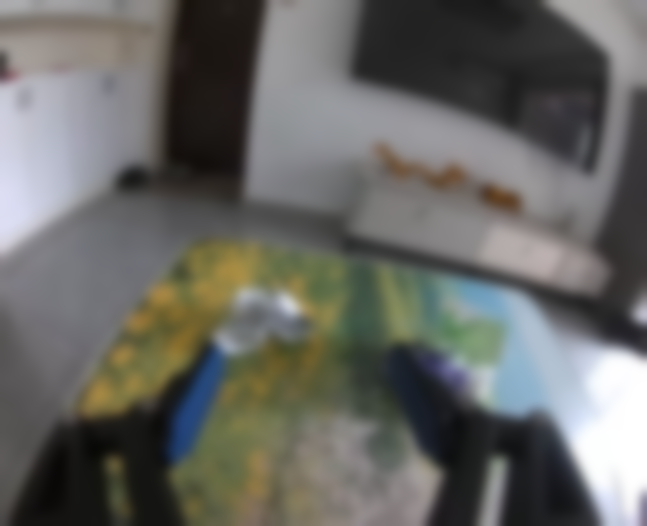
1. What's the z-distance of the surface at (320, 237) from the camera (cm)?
147.3cm
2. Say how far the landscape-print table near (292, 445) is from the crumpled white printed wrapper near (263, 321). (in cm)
10.4cm
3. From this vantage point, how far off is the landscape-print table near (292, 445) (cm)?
18.1cm
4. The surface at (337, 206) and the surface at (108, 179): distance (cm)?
167.8cm
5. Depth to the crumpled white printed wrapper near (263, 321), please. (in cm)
23.1cm
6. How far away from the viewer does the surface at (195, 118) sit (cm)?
191.4cm
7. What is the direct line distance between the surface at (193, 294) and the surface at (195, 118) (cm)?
217.4cm
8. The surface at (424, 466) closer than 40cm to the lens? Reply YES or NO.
YES
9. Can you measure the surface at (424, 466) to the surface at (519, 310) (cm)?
32.0cm
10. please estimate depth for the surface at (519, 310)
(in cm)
38.0cm
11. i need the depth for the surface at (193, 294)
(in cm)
30.2cm
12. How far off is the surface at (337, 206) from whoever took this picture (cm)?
153.2cm
